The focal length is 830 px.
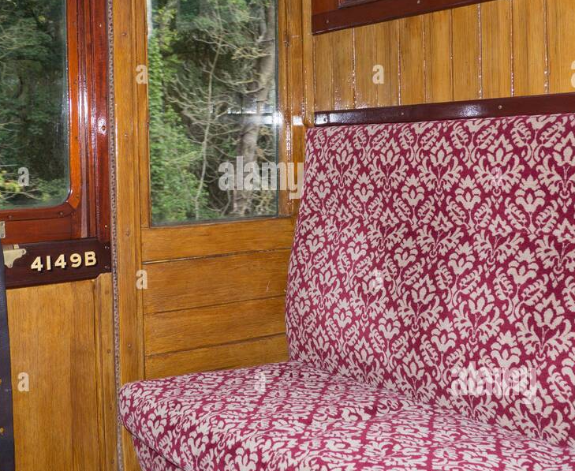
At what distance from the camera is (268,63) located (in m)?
3.65

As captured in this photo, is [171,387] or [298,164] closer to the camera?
[171,387]

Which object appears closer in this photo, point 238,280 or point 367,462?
point 367,462

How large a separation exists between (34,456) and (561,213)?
2.06 meters

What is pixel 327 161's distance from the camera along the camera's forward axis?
10.9 feet

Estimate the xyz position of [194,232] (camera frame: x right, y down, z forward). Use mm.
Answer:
(-386, -14, 3430)

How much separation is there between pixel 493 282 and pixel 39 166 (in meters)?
1.70

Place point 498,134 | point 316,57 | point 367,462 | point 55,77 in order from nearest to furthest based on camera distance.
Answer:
1. point 367,462
2. point 498,134
3. point 55,77
4. point 316,57

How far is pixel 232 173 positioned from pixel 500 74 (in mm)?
1227

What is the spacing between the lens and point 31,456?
3.07 meters

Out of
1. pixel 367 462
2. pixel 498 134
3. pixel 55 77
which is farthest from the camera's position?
pixel 55 77

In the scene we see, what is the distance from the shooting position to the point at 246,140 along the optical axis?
3602mm

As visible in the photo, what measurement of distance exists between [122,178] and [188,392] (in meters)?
0.91

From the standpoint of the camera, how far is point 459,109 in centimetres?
302

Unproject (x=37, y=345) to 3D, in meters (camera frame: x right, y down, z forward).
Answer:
(-0.94, 0.41, 3.09)

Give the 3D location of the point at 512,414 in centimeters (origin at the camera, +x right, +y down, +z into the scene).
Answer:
(65, 52, 244)

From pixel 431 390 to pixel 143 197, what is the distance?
1.37 metres

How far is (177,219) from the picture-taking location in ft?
11.2

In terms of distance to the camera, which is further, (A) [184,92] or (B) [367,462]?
(A) [184,92]

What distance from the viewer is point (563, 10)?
2.65 metres

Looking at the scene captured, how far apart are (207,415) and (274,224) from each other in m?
1.22

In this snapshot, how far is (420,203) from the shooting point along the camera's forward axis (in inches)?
114

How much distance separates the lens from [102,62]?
10.5ft
